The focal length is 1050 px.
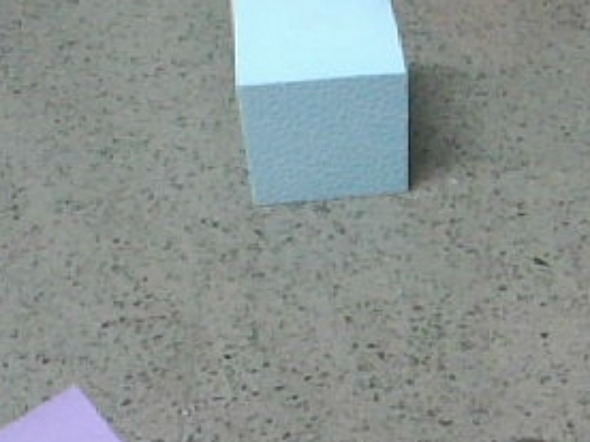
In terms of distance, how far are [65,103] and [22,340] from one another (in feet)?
0.414

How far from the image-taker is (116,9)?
50.5 centimetres

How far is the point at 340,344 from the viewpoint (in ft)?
1.177

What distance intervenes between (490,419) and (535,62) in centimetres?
18.8

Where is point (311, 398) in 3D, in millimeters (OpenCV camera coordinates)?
(5, 58, 344)

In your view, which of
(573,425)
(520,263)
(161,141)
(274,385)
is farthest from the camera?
(161,141)

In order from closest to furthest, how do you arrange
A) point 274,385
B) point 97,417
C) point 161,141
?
1. point 97,417
2. point 274,385
3. point 161,141

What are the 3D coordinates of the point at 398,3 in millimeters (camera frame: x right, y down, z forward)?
(49, -102, 495)

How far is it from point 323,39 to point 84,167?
4.50 inches

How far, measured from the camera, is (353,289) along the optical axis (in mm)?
376

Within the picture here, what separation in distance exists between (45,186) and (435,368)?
0.569 feet

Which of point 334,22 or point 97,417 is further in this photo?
point 334,22

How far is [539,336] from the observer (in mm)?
353

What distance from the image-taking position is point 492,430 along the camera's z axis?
1.080 feet

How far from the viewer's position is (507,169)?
0.412 metres

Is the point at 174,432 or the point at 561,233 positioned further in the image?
the point at 561,233

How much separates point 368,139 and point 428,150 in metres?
0.044

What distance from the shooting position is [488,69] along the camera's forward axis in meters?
0.456

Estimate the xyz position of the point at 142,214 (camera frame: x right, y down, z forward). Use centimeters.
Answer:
(-5.8, -0.2, 41.1)

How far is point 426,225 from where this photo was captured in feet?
1.294

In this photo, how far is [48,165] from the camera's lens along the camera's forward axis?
43.4 cm

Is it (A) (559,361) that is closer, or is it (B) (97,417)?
(B) (97,417)
